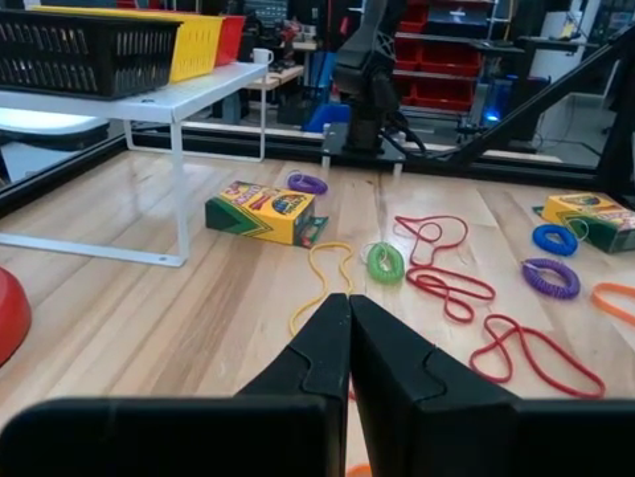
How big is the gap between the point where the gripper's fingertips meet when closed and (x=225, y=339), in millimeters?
206

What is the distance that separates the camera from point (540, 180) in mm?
637

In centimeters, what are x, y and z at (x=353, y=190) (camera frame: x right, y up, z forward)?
(4.8, 6.4, 56.8)

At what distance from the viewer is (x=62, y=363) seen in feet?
0.87

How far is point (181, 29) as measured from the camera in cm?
37.1

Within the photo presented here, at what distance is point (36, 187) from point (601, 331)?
57.5 centimetres

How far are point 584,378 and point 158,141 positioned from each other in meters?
0.62

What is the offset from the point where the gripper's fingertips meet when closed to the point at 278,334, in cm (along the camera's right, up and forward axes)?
(-3.6, -4.8, 19.6)

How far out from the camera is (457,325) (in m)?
0.33

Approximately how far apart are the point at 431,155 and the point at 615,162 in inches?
10.10

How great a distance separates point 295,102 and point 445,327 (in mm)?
1932

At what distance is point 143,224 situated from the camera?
43.9 centimetres

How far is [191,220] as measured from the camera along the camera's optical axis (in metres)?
0.46

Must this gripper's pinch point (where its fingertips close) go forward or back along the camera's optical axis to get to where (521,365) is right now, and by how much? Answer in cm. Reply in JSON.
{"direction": "forward", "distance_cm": 18.4}

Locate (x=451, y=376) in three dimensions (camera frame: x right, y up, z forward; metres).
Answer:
(0.020, -0.021, 0.064)

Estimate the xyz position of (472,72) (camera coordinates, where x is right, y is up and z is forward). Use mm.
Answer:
(1306, 1396, 3618)

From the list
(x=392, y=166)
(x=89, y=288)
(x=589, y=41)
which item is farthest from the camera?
(x=589, y=41)

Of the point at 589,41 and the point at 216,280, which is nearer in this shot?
the point at 216,280

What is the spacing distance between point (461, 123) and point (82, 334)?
149.91 inches

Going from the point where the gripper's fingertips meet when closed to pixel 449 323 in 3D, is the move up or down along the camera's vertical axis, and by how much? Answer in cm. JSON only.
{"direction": "down", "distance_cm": 4.5}

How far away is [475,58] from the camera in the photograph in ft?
11.88

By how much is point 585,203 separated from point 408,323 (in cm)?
32.6

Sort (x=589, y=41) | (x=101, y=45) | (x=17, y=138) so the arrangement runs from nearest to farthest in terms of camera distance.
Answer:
(x=101, y=45), (x=17, y=138), (x=589, y=41)

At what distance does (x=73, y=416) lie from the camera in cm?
3.4

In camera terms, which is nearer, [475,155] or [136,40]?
[136,40]

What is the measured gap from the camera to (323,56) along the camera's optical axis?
3431 mm

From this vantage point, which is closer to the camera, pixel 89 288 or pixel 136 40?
pixel 136 40
